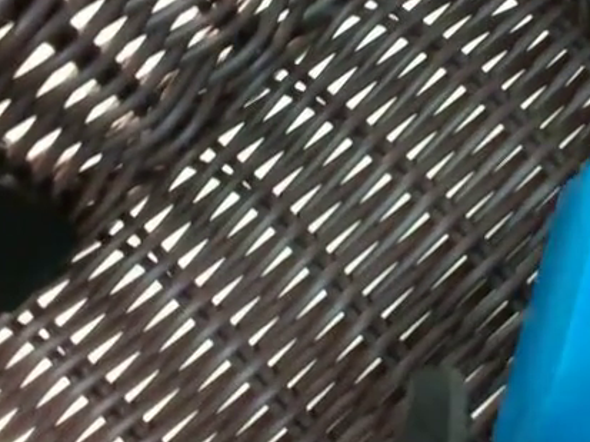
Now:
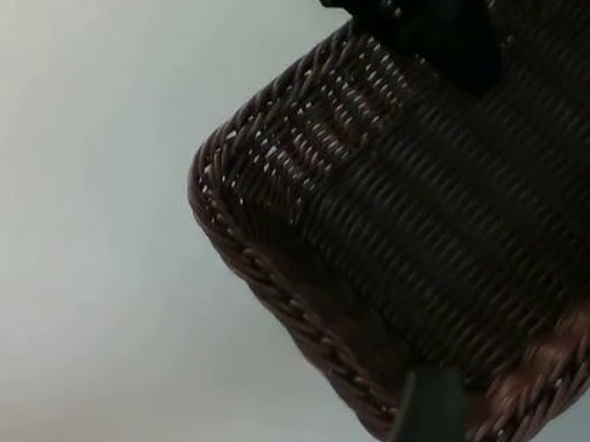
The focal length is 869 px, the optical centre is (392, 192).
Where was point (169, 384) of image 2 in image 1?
out of view
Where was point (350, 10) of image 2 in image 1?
moved
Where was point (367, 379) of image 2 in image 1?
out of view
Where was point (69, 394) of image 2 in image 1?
out of view
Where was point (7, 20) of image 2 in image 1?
out of view
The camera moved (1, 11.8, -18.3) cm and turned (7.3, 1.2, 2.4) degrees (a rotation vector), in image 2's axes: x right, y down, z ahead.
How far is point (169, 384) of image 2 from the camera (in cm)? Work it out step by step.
Match in image 1: out of view, so can't triangulate
Estimated depth ≈ 43.8 cm
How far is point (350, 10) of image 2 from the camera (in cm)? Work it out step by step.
Match in image 1: it moved, so can't triangulate
Estimated depth ≈ 38.2 cm
